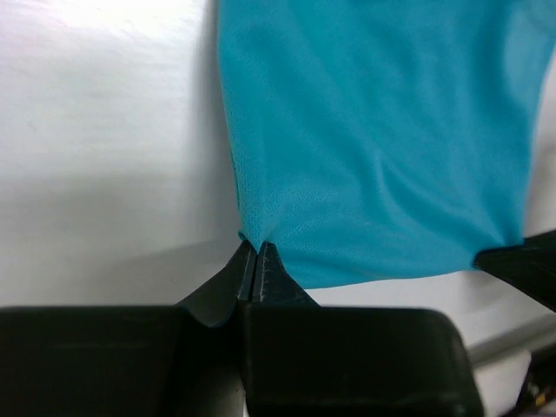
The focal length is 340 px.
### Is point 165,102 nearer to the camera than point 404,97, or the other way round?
Point 165,102.

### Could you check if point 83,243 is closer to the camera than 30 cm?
Yes.

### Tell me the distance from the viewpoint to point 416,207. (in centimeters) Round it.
23 cm.

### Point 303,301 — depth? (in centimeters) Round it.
8 cm.

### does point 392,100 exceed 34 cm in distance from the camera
No.

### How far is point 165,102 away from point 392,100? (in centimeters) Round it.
13 cm.

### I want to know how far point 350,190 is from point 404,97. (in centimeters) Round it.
7 cm.

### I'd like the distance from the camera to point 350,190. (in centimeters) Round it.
20 cm.

